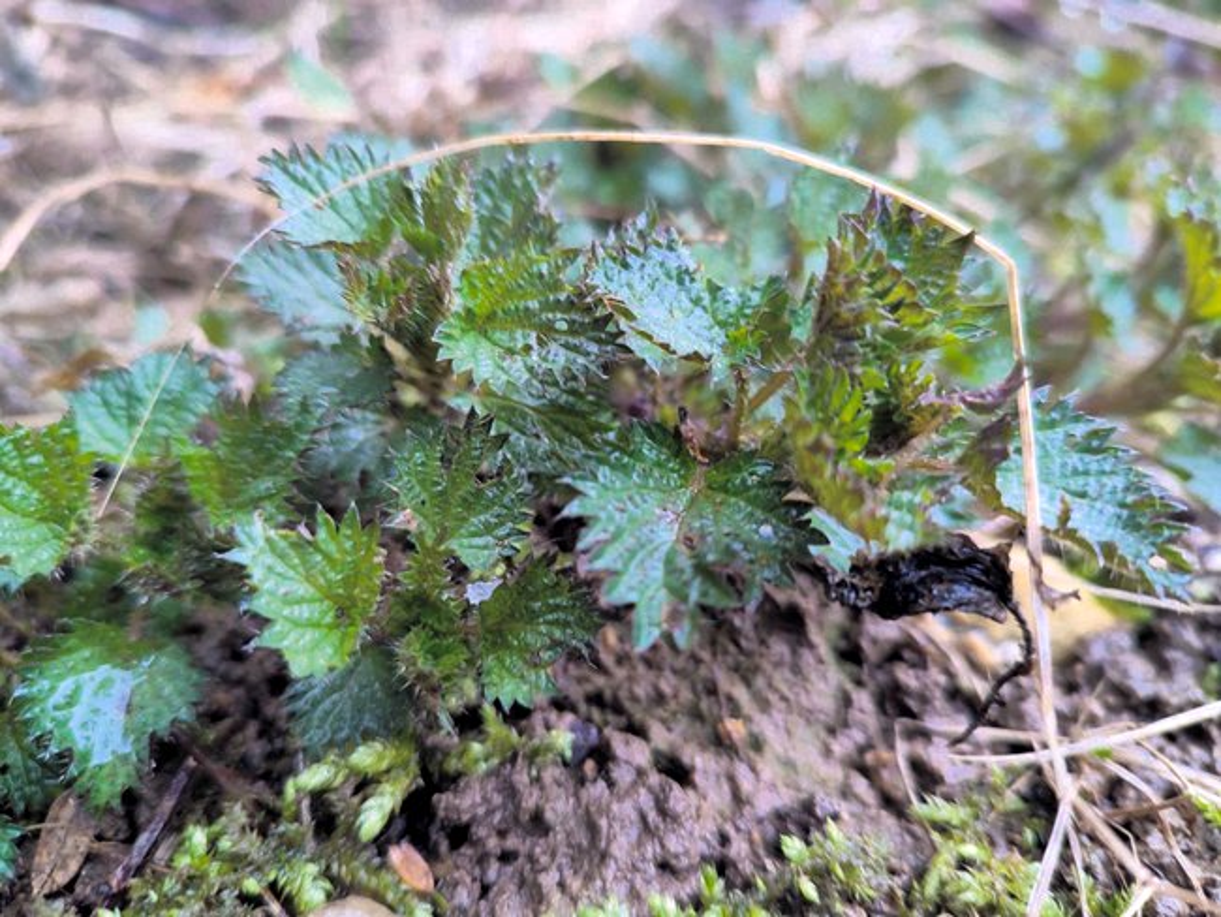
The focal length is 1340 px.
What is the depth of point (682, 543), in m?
0.175
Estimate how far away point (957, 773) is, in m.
0.195
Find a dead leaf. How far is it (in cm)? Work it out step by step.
Pixel: (61, 846)
Edge pixels: (40, 897), (79, 799)
Span in pixels = √((79 − 40)² + (897 − 799)²) = 105 px
Physical span ≈ 1.4 cm
Distance from the camera = focal length × physical span ÷ span in pixels = 1340 × 1.4 ÷ 105 = 17.9 cm
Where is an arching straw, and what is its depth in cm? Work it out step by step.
Pixel: (848, 175)
Edge pixels: (472, 138), (1035, 483)
Span in pixels = √((1035 − 472)² + (483 − 138)²) = 660 px
Physical span ≈ 10.1 cm
Distance from the camera = focal length × physical span ÷ span in pixels = 1340 × 10.1 ÷ 660 = 20.5 cm
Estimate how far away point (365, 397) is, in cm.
19.5
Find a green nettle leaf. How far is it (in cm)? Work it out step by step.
Pixel: (682, 527)
Edge pixels: (568, 508), (804, 547)
Span in pixels = √((804 − 568)² + (547 − 508)²) = 239 px
Physical span ≈ 3.1 cm
Distance from the camera = focal length × physical span ÷ span in pixels = 1340 × 3.1 ÷ 239 = 17.4 cm
